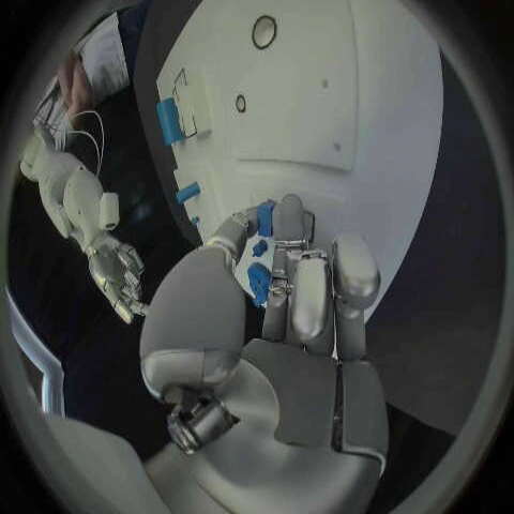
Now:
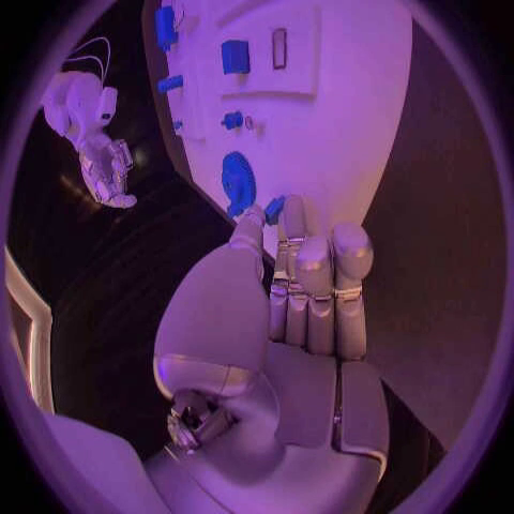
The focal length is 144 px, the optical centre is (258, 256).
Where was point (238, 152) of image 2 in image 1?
[262, 268]
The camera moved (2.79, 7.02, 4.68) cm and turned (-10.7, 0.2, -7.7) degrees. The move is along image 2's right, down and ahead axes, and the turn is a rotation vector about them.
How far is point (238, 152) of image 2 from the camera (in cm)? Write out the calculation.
In image 1: (262, 268)
Lens distortion: too large to triangulate
Estimated depth: about 14.4 cm
